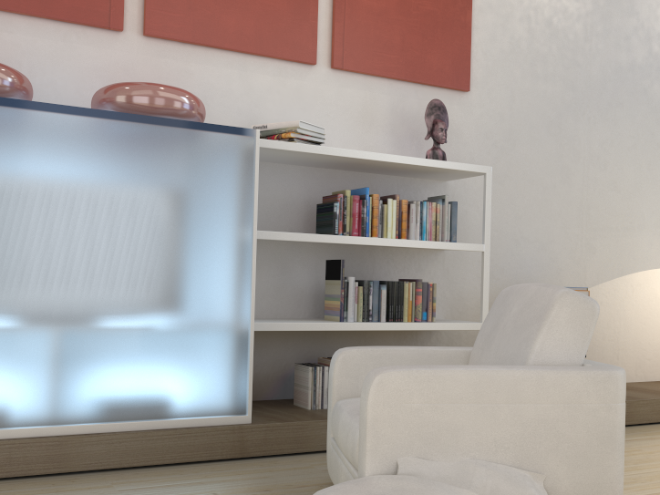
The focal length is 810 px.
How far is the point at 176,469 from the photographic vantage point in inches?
139

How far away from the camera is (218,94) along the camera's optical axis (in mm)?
4502

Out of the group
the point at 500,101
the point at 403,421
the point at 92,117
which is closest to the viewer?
the point at 403,421

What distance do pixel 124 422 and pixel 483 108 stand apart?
123 inches

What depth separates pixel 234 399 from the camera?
378 centimetres

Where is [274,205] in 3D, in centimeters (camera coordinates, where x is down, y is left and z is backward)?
(-24, 31, -464)

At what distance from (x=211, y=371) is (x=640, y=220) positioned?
376cm

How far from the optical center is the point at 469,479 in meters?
2.47

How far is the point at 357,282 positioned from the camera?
4.51 meters

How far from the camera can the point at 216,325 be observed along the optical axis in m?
3.75

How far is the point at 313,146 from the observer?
425 centimetres

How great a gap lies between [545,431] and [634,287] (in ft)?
12.3

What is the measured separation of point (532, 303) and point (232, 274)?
58.3 inches

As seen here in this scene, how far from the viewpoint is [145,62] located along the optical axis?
432 cm

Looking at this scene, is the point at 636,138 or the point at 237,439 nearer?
the point at 237,439

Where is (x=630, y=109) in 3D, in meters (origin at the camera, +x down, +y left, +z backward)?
(-1.02, -2.23, -5.99)

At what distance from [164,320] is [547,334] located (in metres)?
1.73

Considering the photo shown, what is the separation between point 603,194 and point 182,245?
3445 millimetres

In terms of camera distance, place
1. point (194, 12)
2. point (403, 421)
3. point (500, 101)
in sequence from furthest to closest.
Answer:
point (500, 101) → point (194, 12) → point (403, 421)

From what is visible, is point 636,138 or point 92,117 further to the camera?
point 636,138

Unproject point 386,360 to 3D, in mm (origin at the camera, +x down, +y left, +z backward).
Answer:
(467, -235, -3316)

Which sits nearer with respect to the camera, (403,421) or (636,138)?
(403,421)

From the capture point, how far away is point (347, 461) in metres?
2.84
